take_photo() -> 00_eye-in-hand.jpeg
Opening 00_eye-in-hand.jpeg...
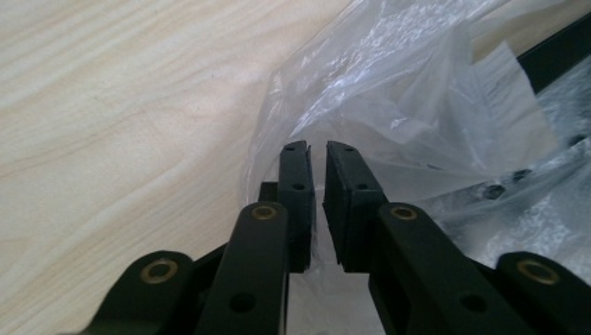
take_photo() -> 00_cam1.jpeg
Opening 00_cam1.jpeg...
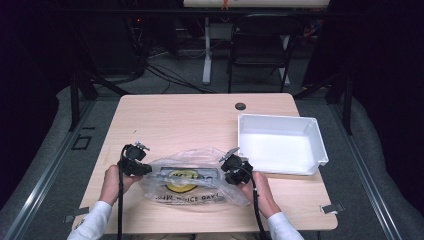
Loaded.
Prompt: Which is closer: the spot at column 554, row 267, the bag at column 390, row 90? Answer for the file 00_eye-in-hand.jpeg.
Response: the spot at column 554, row 267

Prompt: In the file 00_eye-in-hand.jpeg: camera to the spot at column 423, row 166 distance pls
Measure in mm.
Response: 133 mm

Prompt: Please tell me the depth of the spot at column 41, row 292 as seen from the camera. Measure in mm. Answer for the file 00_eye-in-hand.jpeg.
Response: 124 mm

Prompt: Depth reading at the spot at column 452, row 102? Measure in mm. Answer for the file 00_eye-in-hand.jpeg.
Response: 137 mm

